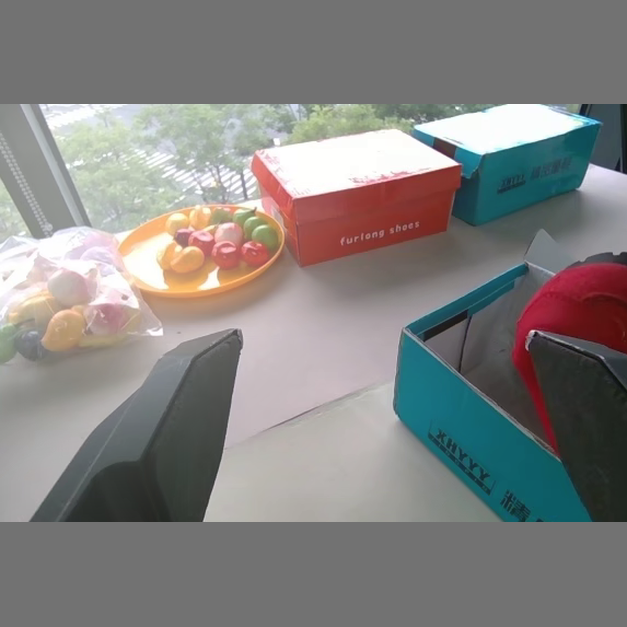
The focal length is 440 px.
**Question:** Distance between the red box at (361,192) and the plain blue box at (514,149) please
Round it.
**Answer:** around 8 inches

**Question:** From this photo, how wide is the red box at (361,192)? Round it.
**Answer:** around 9 inches

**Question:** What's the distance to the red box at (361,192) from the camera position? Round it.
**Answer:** around 18 inches

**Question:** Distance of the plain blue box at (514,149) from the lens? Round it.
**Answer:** around 21 inches

